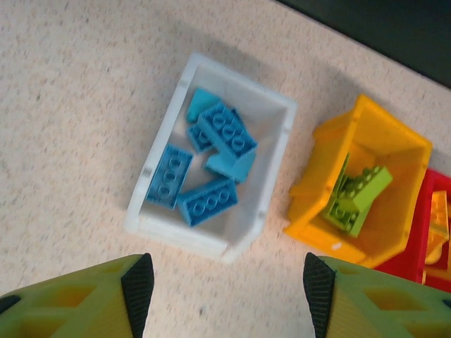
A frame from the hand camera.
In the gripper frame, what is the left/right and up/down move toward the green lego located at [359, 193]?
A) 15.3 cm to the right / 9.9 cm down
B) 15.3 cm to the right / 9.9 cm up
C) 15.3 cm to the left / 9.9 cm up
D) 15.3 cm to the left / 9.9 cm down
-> A
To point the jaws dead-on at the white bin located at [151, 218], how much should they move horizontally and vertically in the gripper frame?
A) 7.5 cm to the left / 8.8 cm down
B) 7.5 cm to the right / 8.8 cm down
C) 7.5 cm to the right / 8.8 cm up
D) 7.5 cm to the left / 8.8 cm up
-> A
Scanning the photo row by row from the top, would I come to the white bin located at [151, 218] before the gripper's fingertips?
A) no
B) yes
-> B
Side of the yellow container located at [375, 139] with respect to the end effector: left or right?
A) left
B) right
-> B
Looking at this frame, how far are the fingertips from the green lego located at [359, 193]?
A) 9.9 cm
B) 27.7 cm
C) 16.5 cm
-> B
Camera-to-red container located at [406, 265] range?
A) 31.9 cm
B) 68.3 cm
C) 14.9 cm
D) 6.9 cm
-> A
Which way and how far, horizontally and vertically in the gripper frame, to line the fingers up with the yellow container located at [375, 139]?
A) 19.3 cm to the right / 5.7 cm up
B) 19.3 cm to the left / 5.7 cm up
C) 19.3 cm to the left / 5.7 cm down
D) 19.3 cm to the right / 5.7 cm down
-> D
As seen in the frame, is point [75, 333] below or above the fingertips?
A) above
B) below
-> B
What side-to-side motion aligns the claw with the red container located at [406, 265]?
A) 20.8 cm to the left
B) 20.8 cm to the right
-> B
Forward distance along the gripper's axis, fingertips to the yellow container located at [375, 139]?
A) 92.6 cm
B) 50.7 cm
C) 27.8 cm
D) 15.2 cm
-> C
